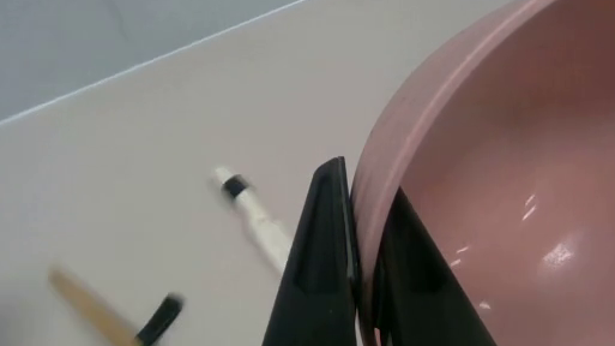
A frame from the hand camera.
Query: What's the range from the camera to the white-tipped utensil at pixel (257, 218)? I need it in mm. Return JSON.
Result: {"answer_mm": 352}
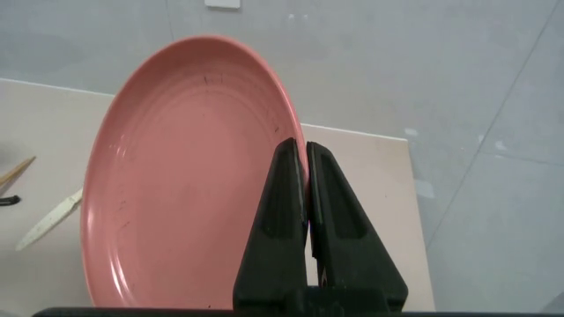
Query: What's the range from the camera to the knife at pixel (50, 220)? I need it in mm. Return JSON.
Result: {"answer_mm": 476}
